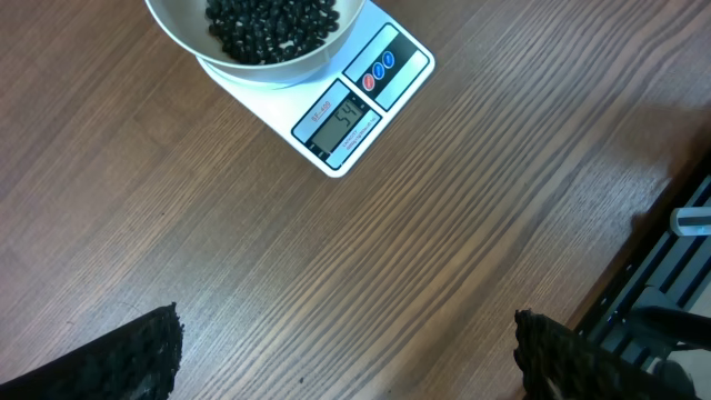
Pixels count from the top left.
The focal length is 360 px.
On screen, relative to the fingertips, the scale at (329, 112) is higher.
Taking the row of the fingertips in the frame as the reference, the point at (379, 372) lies below it.
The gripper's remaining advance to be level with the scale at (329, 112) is 0.257 metres.
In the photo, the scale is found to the left of the gripper.
